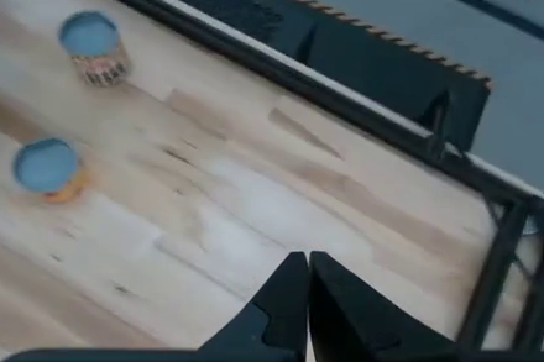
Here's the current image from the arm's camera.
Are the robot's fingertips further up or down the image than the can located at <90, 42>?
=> down
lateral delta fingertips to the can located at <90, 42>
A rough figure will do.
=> left by 21 cm
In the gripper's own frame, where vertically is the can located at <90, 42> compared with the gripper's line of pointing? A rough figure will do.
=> up by 6 cm
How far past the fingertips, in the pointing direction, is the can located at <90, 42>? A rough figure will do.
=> 39 cm
